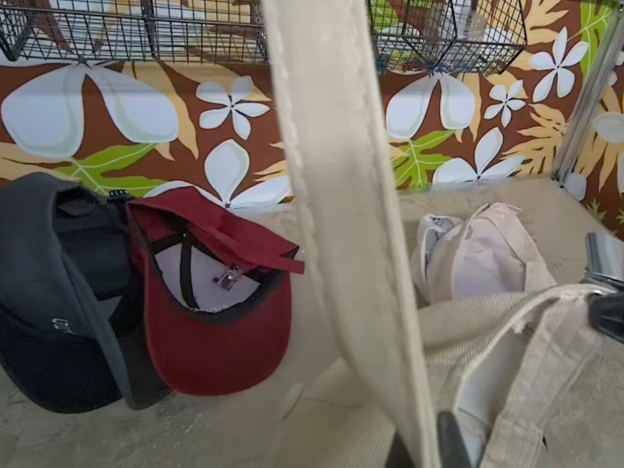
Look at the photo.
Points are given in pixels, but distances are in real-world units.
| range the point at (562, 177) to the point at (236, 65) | 74.8 cm |
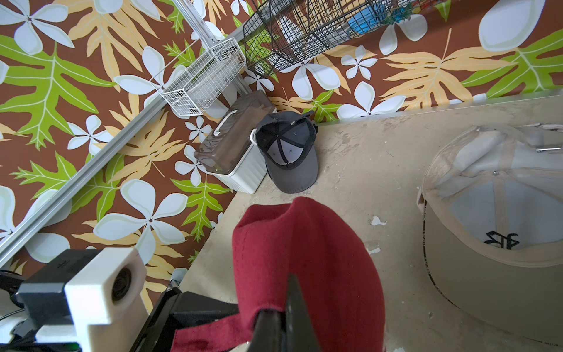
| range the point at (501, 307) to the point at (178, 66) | 92.0 cm |
